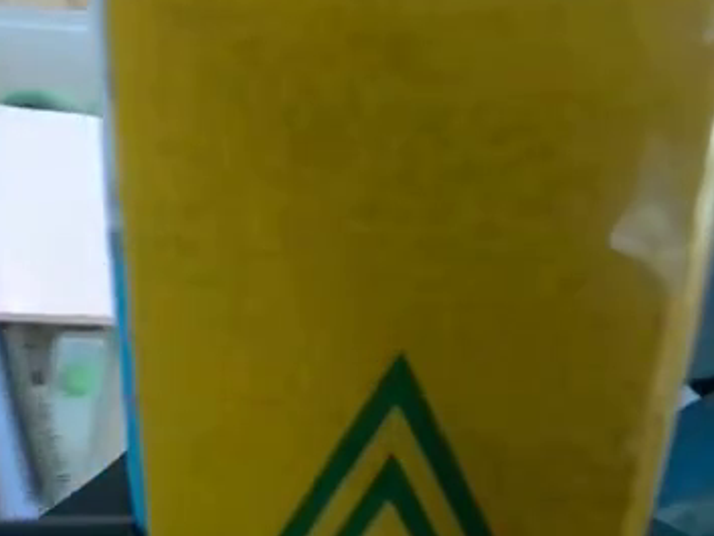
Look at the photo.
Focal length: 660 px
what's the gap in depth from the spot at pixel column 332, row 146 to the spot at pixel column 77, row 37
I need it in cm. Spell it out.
Eighteen centimetres.
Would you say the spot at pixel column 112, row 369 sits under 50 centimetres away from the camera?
Yes.
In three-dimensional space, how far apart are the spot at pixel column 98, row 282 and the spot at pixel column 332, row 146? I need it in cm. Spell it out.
Seventeen centimetres.
